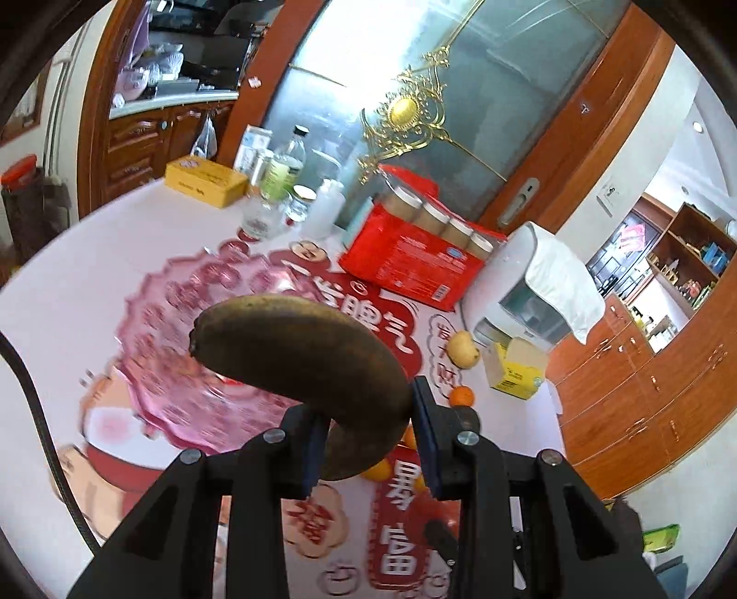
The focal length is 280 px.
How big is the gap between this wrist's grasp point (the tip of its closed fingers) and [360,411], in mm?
36

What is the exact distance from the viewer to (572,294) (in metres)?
0.493

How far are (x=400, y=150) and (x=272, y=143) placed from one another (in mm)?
317

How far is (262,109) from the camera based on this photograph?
0.518 metres

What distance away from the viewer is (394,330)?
519 millimetres

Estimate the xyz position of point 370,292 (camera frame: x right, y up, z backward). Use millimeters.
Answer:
(7, 39, -561)

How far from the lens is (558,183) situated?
520 millimetres

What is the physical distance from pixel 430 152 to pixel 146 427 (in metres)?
0.716

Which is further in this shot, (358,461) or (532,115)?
(532,115)

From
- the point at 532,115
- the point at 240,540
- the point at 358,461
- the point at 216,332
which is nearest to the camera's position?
the point at 240,540

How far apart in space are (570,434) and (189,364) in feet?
7.107

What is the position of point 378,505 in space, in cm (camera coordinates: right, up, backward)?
(1.4, -23.1, -28.3)

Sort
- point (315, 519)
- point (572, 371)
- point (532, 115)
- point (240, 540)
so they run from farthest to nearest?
point (572, 371)
point (532, 115)
point (315, 519)
point (240, 540)

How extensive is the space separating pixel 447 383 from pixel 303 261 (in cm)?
35.3

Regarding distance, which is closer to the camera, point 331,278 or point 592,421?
point 331,278

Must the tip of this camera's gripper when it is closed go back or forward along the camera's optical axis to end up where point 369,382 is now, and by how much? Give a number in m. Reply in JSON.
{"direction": "back", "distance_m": 0.039}

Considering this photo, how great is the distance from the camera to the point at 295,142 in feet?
1.643

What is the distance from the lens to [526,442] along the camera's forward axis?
0.479m

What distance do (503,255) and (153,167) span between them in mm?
1711

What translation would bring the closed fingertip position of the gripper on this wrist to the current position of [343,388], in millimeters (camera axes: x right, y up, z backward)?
(-7, 11, 43)

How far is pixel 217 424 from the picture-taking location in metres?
0.262

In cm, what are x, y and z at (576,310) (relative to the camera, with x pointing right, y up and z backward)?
(46.7, 0.5, -50.5)

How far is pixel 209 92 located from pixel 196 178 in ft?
4.668

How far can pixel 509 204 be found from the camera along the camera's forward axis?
0.601m

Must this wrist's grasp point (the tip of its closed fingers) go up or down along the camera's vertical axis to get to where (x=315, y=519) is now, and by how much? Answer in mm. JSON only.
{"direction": "down", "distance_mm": 186}

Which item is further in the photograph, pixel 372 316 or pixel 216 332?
pixel 372 316

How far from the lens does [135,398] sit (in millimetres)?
216
